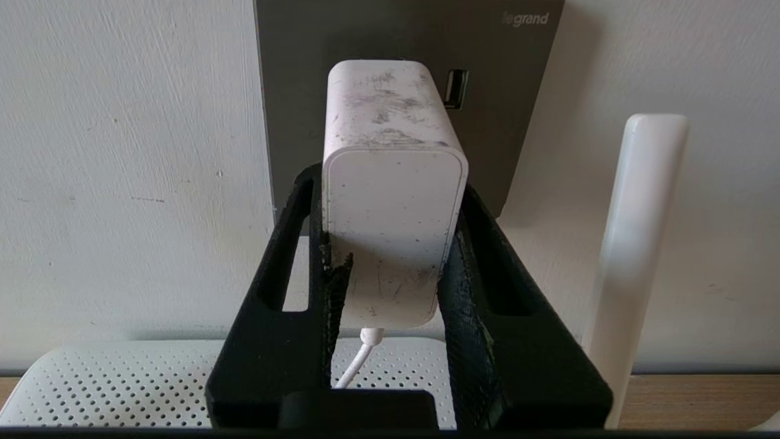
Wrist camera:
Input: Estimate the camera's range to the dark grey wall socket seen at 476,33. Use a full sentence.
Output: Seen from the camera, the dark grey wall socket seen at 476,33 lies at a depth of 12.8 cm.
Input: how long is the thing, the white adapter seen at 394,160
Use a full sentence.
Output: The object referred to as the white adapter seen at 394,160 is roughly 7.2 cm long.
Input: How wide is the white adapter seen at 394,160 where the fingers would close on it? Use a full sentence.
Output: A grasp on the white adapter seen at 394,160 requires a jaw opening of about 3.0 cm.
